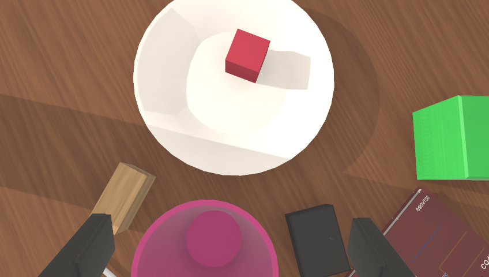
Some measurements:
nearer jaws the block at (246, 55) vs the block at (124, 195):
the block at (124, 195)
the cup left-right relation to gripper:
left
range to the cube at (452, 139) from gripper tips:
201 mm
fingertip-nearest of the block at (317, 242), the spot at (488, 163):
the block at (317, 242)
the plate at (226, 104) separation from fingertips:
171 mm
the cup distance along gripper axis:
115 mm
